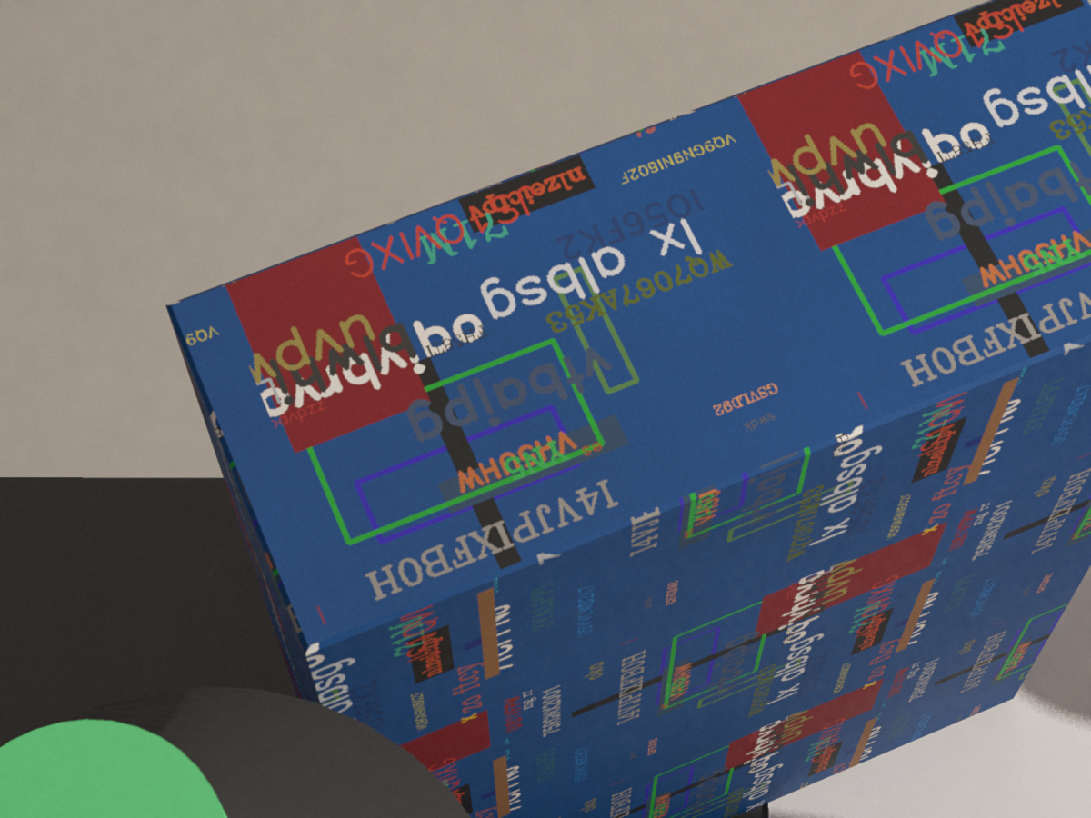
Would the surface at <540, 763> be more than 30 cm from the camera in this shot?
yes
Work out how far the surface at <989, 544> is from the camera's viewpoint. No need to be exact.
43 cm
Check if the surface at <659, 220> is closer to camera than the surface at <843, 635>.
yes
distance from camera to the surface at <905, 146>? No need to be exact.
37 cm
What's the depth to the surface at <537, 276>? No need to be exact.
36 cm
quick q: the surface at <583, 549> under 20 cm from the cam?
no
